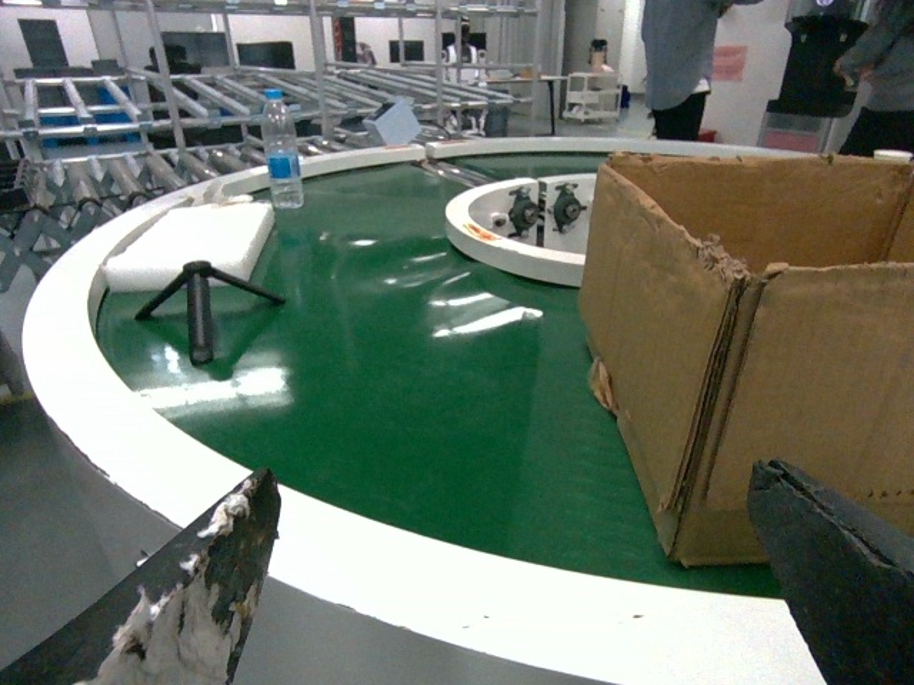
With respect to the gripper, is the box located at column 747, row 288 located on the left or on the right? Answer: Right.
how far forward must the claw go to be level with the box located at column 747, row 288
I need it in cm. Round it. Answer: 17 cm.
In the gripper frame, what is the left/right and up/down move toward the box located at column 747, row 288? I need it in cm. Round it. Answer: Right: 12 cm, down: 4 cm.
